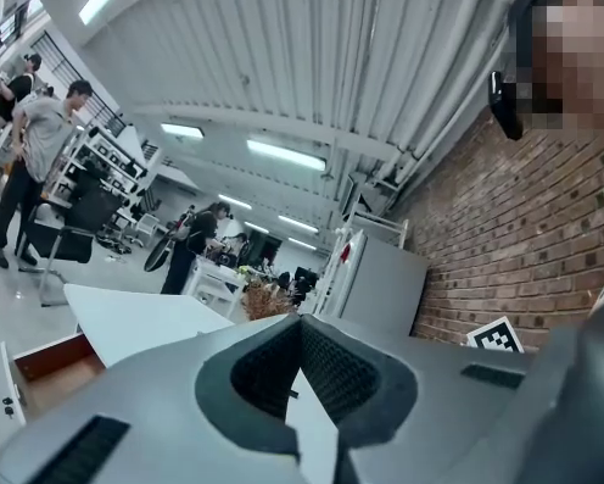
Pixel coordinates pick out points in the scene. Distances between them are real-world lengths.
The distance of the point at (x=132, y=174) from the point at (x=398, y=131) is about 516 centimetres.
Measured in 3D, the distance from the point at (x=345, y=267) to the point at (x=311, y=182) is 263 centimetres.
In the real scene, the point at (x=386, y=239) and the point at (x=180, y=334) are separated by 205 centimetres, point to point.
